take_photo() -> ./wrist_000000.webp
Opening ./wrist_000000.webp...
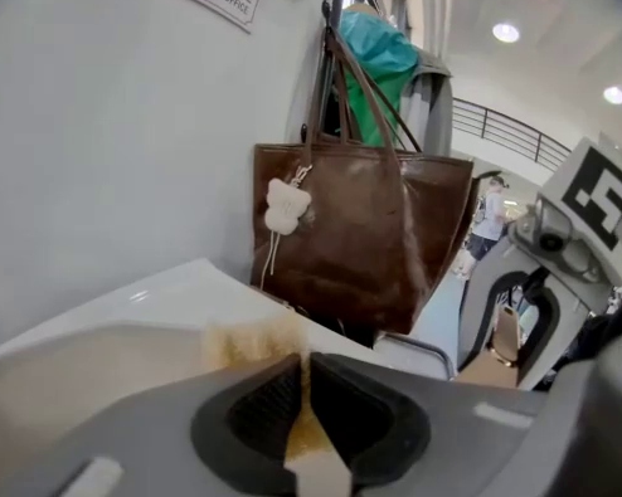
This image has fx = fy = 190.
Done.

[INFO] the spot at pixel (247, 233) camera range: 0.35 m
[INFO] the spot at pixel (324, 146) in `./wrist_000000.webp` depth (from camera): 0.31 m
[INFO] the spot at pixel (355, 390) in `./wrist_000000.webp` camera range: 0.06 m
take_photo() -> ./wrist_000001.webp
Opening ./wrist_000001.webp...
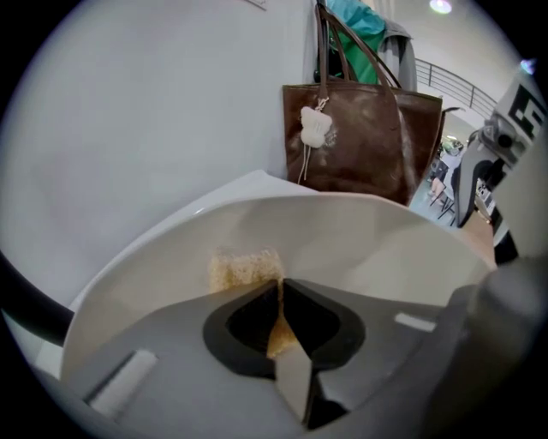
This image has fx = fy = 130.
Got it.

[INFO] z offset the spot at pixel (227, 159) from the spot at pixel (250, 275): 0.10 m
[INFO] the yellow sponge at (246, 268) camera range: 0.11 m
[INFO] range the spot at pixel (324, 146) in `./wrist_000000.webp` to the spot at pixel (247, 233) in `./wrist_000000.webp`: 0.21 m
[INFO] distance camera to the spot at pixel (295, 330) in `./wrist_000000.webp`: 0.11 m
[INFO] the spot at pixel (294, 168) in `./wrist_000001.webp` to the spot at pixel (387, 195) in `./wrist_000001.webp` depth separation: 0.09 m
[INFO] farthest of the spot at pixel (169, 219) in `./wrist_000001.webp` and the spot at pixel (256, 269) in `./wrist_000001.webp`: the spot at pixel (169, 219) in `./wrist_000001.webp`
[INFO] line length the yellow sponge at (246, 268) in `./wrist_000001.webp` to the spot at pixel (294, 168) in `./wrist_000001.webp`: 0.27 m
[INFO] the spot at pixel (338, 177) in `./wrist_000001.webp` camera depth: 0.26 m
